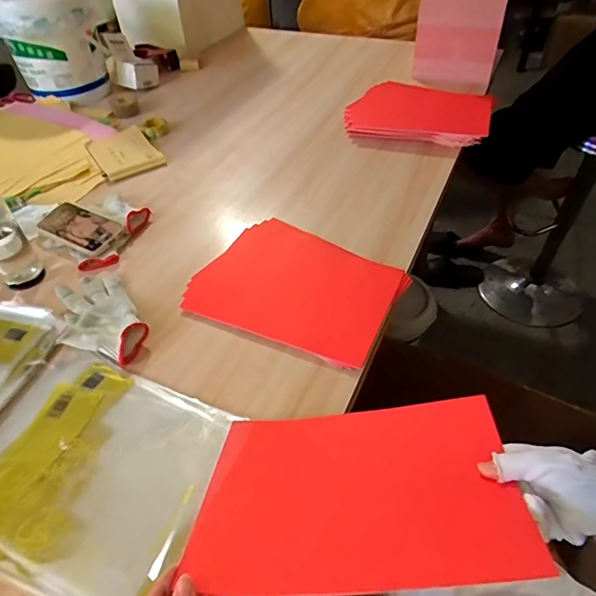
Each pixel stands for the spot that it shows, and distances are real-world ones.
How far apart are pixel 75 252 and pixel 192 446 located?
445 mm

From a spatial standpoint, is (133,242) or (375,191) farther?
(375,191)

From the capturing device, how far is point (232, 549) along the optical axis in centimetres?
39.6

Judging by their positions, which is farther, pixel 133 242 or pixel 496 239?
pixel 496 239

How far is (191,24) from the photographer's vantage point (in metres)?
1.439

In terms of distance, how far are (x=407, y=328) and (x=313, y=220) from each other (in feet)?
2.129

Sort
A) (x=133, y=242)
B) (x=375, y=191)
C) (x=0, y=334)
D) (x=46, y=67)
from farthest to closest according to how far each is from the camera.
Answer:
(x=46, y=67), (x=375, y=191), (x=133, y=242), (x=0, y=334)

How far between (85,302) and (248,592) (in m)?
0.497

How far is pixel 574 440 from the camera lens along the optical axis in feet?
2.888

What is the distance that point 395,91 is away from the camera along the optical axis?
1192 mm

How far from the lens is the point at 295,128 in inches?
41.40

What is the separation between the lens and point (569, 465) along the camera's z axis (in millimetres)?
388

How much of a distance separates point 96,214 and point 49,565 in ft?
1.918

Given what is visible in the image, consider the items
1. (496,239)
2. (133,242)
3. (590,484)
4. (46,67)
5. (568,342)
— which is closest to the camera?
(590,484)

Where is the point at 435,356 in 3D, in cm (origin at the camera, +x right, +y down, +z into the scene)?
(29.9, 12.8, 98.8)

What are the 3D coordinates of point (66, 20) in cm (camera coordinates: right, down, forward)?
(-56.5, -67.5, 110.5)

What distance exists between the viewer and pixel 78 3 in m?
1.127

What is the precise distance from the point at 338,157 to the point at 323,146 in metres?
0.049

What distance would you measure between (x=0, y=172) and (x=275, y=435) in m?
0.907

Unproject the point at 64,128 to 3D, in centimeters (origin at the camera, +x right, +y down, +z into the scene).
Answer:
(-56.1, -40.6, 108.9)

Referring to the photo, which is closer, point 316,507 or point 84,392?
point 316,507

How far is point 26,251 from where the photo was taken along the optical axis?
0.730 metres

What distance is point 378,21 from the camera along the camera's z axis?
77.01 inches
